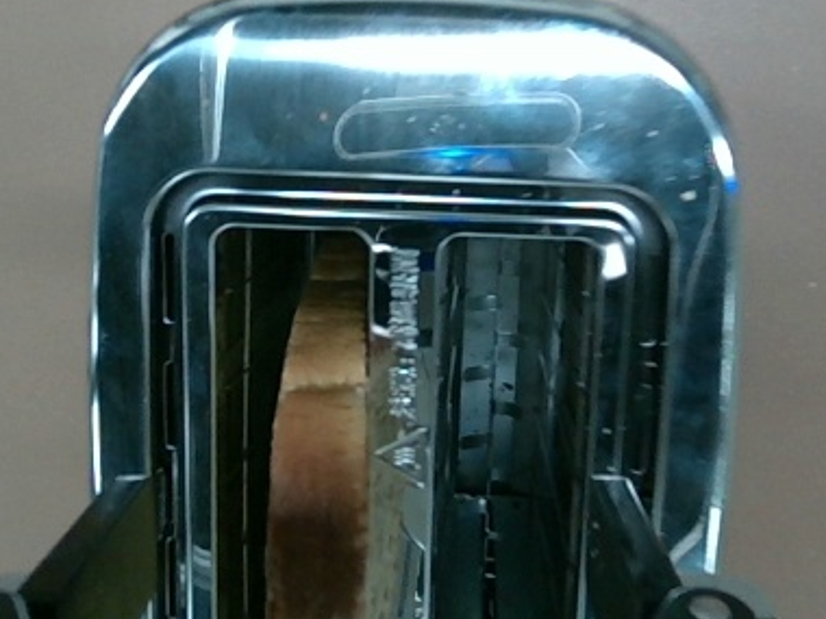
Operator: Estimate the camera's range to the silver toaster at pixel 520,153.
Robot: about 18.5 cm
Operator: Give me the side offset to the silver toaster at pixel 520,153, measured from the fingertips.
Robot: 3.1 cm to the right
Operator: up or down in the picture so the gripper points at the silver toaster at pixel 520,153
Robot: up
